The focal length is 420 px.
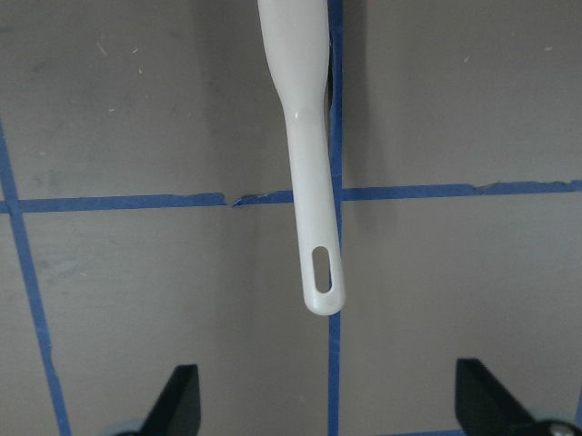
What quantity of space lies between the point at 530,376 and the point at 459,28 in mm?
307

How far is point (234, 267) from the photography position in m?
0.332

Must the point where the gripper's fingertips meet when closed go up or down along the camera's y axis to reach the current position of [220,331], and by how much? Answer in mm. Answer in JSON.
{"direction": "down", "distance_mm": 34}

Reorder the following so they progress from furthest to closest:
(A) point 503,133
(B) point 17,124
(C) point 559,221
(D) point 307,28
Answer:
(C) point 559,221
(A) point 503,133
(B) point 17,124
(D) point 307,28

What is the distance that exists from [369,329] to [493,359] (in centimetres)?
11.8

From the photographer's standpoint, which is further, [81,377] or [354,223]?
[81,377]

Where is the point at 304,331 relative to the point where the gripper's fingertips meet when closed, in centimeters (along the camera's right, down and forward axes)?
(-0.2, 3.6, 19.3)

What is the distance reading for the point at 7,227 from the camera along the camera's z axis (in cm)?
31.2

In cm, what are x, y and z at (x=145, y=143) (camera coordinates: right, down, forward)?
(-10.4, -5.4, 29.9)

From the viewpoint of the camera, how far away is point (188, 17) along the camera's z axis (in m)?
0.277

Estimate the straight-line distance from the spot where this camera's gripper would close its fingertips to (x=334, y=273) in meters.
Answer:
0.091

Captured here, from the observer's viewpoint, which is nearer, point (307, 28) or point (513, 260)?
point (307, 28)

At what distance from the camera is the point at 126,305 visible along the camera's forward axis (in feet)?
1.105

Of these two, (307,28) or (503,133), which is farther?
(503,133)

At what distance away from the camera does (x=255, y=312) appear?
346 mm

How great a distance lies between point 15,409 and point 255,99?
1.091 ft

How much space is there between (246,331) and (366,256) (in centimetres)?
11.7

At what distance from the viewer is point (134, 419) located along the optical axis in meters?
0.370

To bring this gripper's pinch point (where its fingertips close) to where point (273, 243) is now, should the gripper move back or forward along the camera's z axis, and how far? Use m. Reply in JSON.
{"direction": "forward", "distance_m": 0.168}

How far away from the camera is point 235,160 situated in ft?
1.008

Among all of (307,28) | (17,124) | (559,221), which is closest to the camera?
(307,28)

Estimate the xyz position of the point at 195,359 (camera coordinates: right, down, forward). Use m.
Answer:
(-0.082, 0.118, 0.355)

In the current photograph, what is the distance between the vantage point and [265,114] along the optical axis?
298 millimetres

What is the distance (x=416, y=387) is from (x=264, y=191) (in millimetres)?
226

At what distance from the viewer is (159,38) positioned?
0.917 ft

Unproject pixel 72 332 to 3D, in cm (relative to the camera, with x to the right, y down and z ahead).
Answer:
(-17.8, 9.2, 34.1)

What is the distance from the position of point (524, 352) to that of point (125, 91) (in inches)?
15.36
